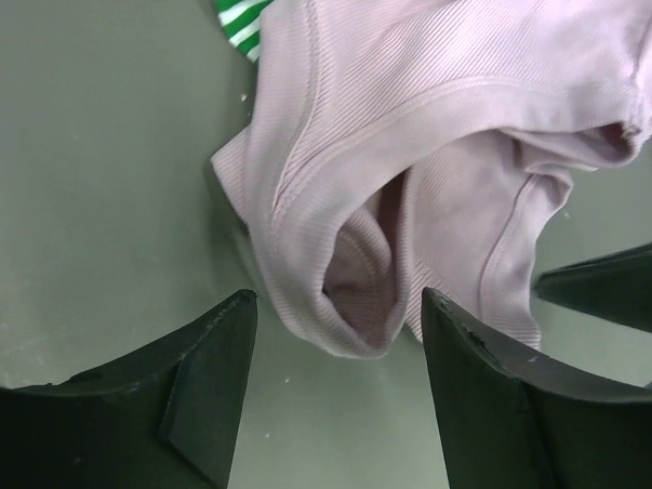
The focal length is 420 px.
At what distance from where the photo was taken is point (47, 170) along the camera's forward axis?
146mm

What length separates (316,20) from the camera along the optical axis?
154mm

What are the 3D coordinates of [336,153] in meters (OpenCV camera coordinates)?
(0.004, -0.032, 0.150)

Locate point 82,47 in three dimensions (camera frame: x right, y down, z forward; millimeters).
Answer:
(-87, -70, 151)

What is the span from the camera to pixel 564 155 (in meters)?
0.195

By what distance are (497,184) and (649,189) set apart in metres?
0.137

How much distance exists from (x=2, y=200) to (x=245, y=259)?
8.4 centimetres

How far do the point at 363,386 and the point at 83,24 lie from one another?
180mm

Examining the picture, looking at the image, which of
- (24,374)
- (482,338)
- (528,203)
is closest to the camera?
(482,338)

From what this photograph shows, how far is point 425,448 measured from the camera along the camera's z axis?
202 mm

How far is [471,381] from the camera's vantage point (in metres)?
0.090

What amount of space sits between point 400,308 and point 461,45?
0.379 ft

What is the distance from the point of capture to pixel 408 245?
0.579ft

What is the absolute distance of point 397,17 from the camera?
0.179 m

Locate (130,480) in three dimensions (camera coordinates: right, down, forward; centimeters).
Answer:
(-3.1, 3.7, 6.7)

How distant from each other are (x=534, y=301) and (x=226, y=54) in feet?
0.642

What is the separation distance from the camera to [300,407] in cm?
17.9

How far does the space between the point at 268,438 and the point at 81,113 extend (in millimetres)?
144

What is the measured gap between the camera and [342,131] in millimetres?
155

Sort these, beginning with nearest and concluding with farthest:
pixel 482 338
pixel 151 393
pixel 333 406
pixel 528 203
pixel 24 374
pixel 151 393 → pixel 482 338 → pixel 24 374 → pixel 333 406 → pixel 528 203

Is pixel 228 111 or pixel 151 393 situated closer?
pixel 151 393

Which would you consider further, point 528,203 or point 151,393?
point 528,203
